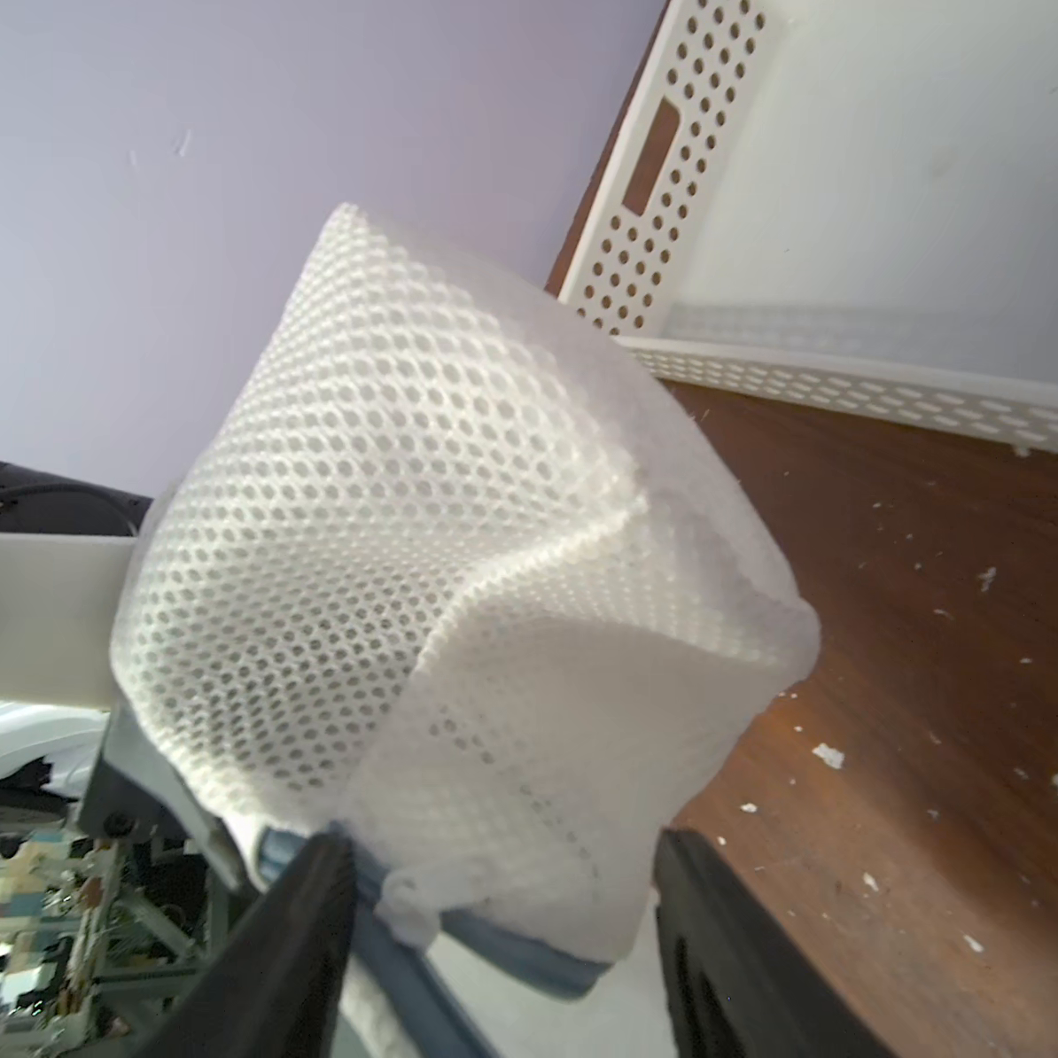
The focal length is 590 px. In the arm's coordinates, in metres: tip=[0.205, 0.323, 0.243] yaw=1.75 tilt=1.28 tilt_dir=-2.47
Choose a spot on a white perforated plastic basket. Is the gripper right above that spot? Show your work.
White perforated plastic basket: pixel (949, 213)
Going straight down, the gripper lands at: (1052, 894)
Error right in the picture ~ 0.066 m (measured in the arm's xy plane; from this camera angle, the point appears left of the landing spot)
Error up in the picture ~ 0.258 m
Picture right, in the arm's axes = (cos(yaw), sin(yaw)) = (cos(1.75), sin(1.75)) = (-0.178, 0.984)
Picture up, in the arm's axes = (-sin(yaw), cos(yaw)) = (-0.984, -0.178)
Move = error right * picture right + error up * picture up = 0.066 * (-0.178, 0.984) + 0.258 * (-0.984, -0.178) = (-0.266, 0.019) m
Target = tip + move = (0.205, 0.323) + (-0.266, 0.019) = (-0.061, 0.342) m
Length of the move = sqrt((-0.266)**2 + 0.019**2) = 0.267 m
Lined up (within 0.02 m)? 0.267 >= 0.02, so no
